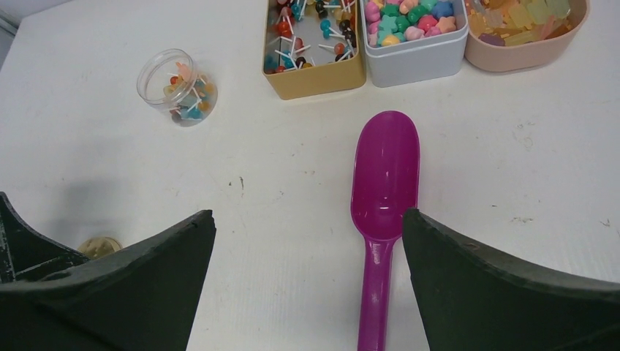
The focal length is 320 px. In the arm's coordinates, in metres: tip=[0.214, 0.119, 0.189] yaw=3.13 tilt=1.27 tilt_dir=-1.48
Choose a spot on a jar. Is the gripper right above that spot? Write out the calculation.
Jar: at (177, 89)
Spot straight below the gripper: (364, 260)
Gap right in the image ≈ -0.206 m
Gap up in the image ≈ 0.204 m
Image right, in the arm's axes = (cos(yaw), sin(yaw)) = (cos(3.13), sin(3.13)) = (-1.000, 0.012)
Image up, in the arm's axes = (-sin(yaw), cos(yaw)) = (-0.012, -1.000)
Move = gap right × image right + gap up × image up = -0.206 × (-1.000, 0.012) + 0.204 × (-0.012, -1.000) = (0.204, -0.206) m
Target = tip + move = (0.214, 0.119) + (0.204, -0.206) = (0.418, -0.087) m
Distance to move = √(0.204² + (-0.206)²) = 0.290 m
Lined up (within 0.02 m)? 0.290 ≥ 0.02, so no
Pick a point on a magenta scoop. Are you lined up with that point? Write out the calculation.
Magenta scoop: at (386, 168)
Spot straight below the gripper: (364, 260)
Gap right in the image ≈ 0.030 m
Gap up in the image ≈ 0.077 m
Image right, in the arm's axes = (cos(yaw), sin(yaw)) = (cos(3.13), sin(3.13)) = (-1.000, 0.012)
Image up, in the arm's axes = (-sin(yaw), cos(yaw)) = (-0.012, -1.000)
Move = gap right × image right + gap up × image up = 0.030 × (-1.000, 0.012) + 0.077 × (-0.012, -1.000) = (-0.031, -0.077) m
Target = tip + move = (0.214, 0.119) + (-0.031, -0.077) = (0.183, 0.042) m
Distance to move = √((-0.031)² + (-0.077)²) = 0.083 m
Lined up (within 0.02 m)? 0.083 ≥ 0.02, so no
